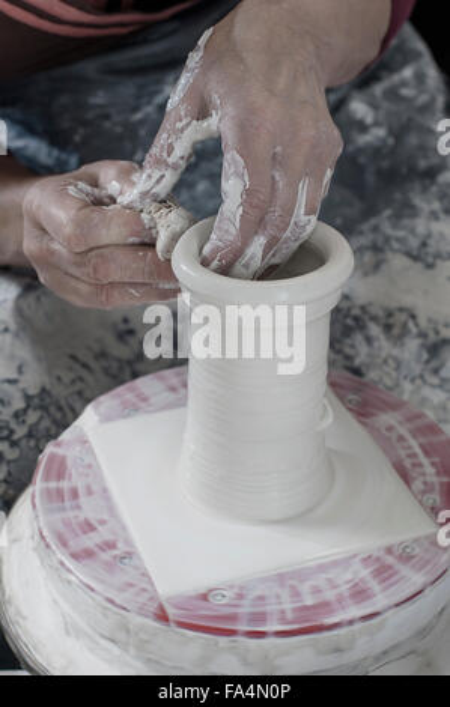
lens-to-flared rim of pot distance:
83.5 centimetres
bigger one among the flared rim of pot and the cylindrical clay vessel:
The cylindrical clay vessel
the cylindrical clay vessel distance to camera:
88.4 centimetres
